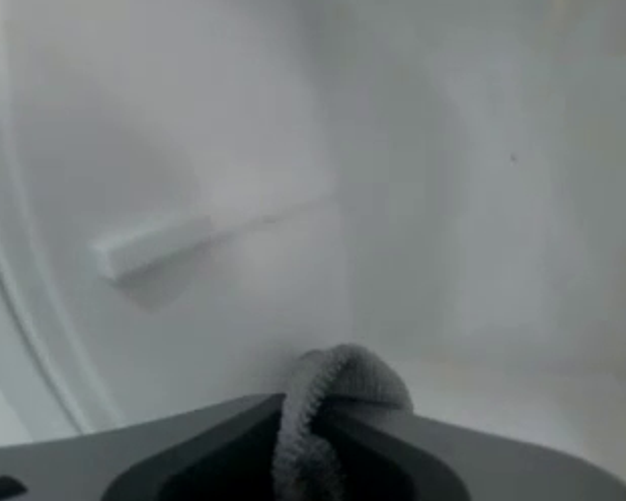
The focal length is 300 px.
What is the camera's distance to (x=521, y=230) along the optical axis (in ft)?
0.428

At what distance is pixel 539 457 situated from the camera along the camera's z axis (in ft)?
0.178

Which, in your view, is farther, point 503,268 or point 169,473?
point 503,268

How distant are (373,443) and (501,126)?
137mm

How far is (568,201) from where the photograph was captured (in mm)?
117

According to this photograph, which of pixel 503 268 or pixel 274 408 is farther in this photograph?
pixel 503 268

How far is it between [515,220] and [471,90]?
0.209ft

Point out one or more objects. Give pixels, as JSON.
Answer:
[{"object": "small raised ledge", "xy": [201, 238]}]

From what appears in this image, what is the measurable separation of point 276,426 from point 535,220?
140mm

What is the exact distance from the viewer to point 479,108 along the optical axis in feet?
0.409

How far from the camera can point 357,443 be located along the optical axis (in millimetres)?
74

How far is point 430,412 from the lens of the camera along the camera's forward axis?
17.3cm

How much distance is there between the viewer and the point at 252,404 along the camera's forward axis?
0.295 feet

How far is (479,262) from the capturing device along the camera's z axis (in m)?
0.144

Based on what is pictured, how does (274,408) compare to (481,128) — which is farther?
(481,128)

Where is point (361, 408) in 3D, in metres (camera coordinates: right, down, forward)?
(0.016, 0.051, 0.092)

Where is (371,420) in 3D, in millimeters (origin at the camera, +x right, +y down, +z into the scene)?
(17, 50, 82)
